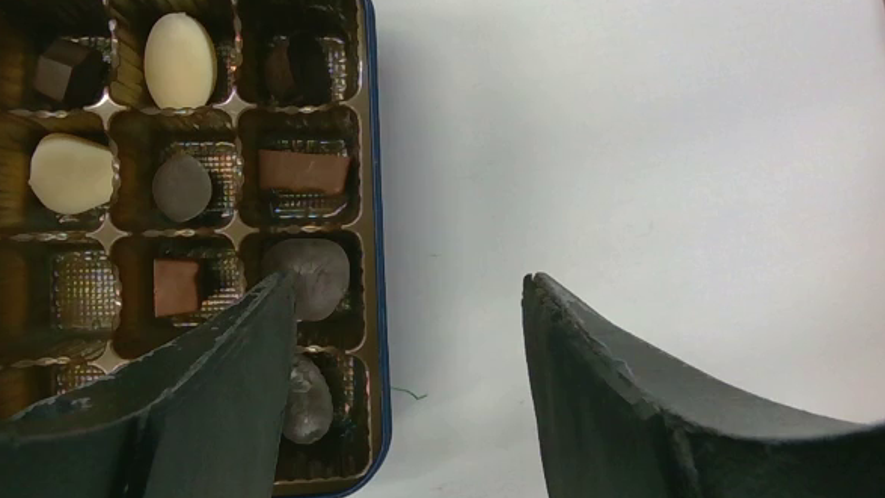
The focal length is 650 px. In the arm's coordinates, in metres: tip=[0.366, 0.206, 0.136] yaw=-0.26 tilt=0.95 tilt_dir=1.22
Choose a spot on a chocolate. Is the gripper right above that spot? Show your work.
Chocolate: pixel (180, 183)
Where the gripper would land: (382, 274)
Offset right in the picture: about -0.074 m
Offset up in the picture: about 0.033 m
Picture right, in the arm's axes = (cos(yaw), sin(yaw)) = (cos(-0.26), sin(-0.26)) = (0.966, -0.257)
Picture up, in the arm's axes = (-sin(yaw), cos(yaw)) = (0.257, 0.966)
Move = offset right * picture right + offset up * picture up = -0.074 * (0.966, -0.257) + 0.033 * (0.257, 0.966) = (-0.063, 0.051) m
New position = tip + move = (0.366, 0.206) + (-0.063, 0.051) = (0.303, 0.257) m
Length of the move = sqrt((-0.063)^2 + 0.051^2) = 0.081 m
Lined up (within 0.02 m)? 0.081 >= 0.02, so no
